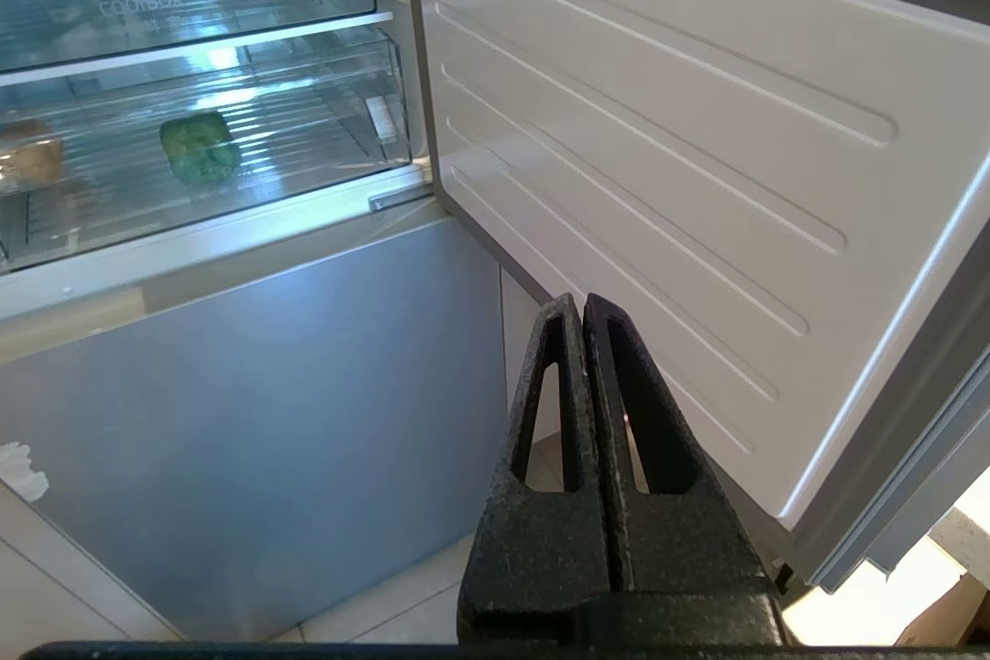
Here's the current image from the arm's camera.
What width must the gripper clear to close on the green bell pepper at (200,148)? 6.6 centimeters or so.
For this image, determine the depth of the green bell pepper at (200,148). Maybe 62.7 centimeters.
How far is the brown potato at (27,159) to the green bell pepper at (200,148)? approx 14.5 centimeters
